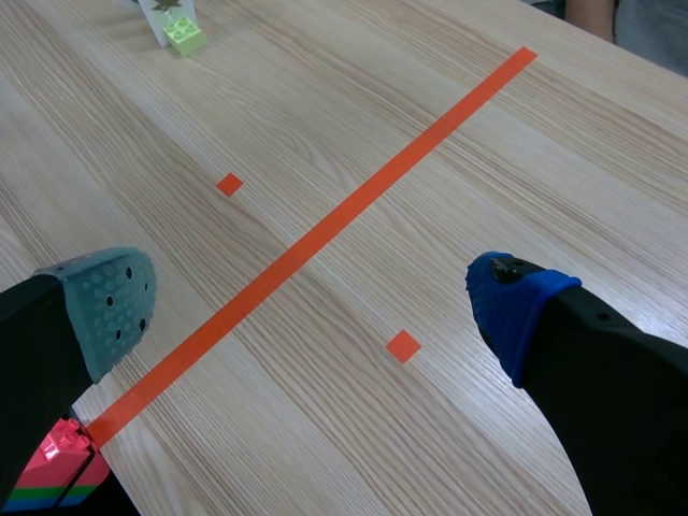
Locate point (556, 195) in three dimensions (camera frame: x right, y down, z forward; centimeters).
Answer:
(18.1, -5.4, 36.6)

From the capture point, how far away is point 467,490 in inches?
10.80

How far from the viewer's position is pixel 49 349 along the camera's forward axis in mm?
81

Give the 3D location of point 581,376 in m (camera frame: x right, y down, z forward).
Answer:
(0.043, 0.022, 0.078)

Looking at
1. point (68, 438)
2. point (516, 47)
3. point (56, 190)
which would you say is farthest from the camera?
point (516, 47)

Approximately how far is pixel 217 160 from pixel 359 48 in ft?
0.666

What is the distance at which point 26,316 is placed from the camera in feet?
0.246

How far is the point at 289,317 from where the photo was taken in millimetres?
334

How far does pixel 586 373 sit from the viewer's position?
7.6 cm

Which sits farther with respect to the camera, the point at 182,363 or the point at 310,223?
the point at 310,223

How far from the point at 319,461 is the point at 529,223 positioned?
0.252m

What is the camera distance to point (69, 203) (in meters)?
0.398

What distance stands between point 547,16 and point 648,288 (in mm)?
327

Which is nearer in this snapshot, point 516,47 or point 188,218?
point 188,218

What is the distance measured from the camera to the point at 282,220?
0.374 metres

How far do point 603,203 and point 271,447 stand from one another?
33.5cm

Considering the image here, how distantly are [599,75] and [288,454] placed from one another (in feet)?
1.503

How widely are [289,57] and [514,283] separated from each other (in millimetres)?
447

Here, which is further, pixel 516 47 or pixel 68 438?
pixel 516 47

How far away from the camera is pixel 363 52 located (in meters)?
0.461

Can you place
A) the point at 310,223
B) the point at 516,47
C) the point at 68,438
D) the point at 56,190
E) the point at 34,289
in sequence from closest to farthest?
the point at 34,289 < the point at 68,438 < the point at 310,223 < the point at 56,190 < the point at 516,47

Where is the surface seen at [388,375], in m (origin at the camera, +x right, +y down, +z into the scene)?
(0.028, 0.088, 0.310)

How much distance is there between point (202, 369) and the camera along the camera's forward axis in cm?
32.0
